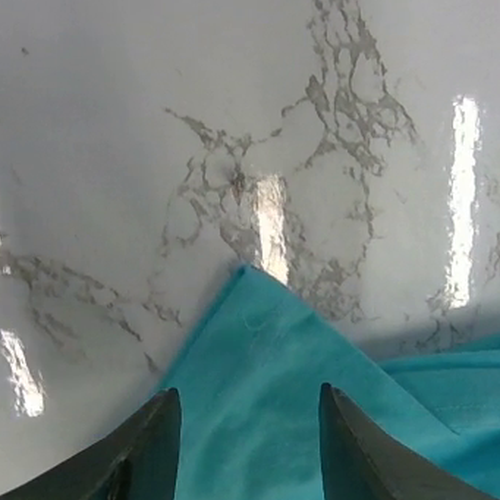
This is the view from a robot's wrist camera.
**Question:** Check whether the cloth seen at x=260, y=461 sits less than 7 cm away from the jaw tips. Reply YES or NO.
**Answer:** YES

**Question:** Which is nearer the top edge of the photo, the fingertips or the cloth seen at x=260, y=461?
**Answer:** the fingertips

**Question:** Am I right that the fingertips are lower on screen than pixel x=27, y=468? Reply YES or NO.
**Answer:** NO

